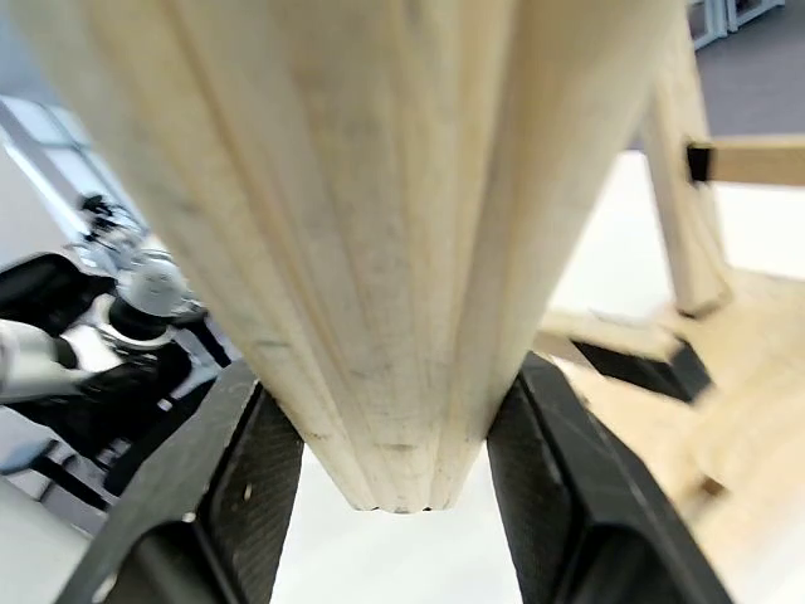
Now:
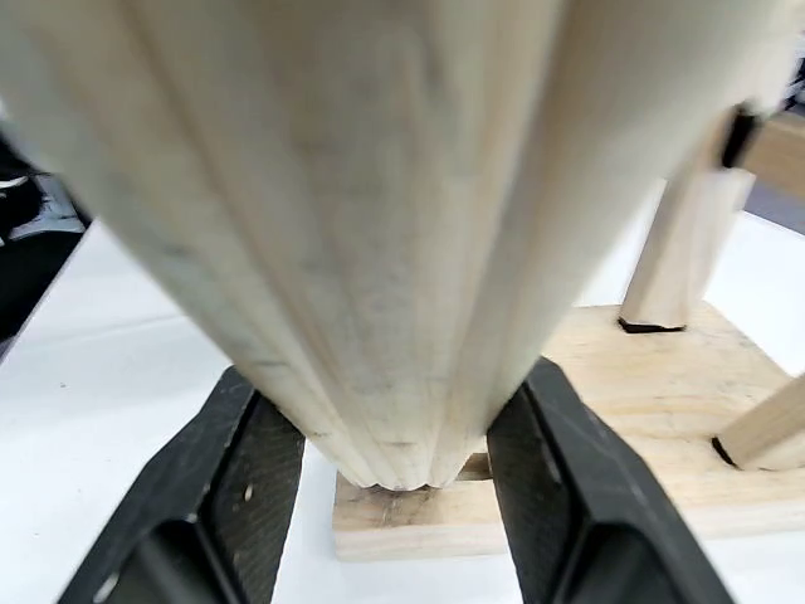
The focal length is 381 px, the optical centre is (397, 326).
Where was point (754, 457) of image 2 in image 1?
out of view
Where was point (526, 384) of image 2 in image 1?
on the gripper
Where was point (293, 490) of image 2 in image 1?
on the gripper
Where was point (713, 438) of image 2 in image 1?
out of view
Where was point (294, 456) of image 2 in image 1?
on the gripper
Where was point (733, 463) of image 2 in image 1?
out of view
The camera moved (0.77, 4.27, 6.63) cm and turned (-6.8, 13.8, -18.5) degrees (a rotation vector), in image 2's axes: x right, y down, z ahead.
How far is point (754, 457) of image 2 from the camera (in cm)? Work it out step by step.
Match in image 1: out of view, so can't triangulate
Estimated depth ≈ 12.9 cm
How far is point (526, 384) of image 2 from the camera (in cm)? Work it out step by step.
Match in image 1: it moves with the camera, so can't triangulate
Estimated depth ≈ 6.6 cm
